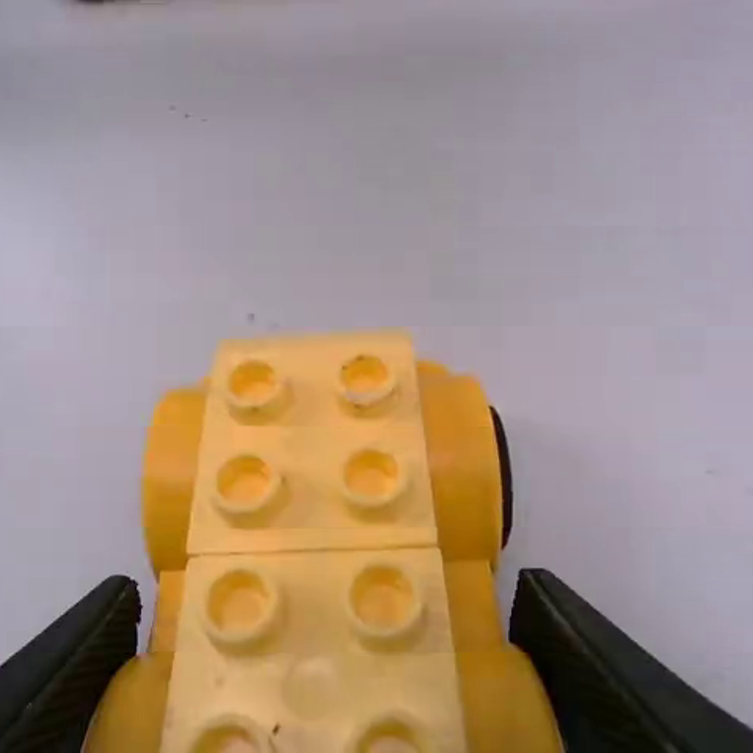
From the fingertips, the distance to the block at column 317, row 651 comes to 2.4 centimetres.
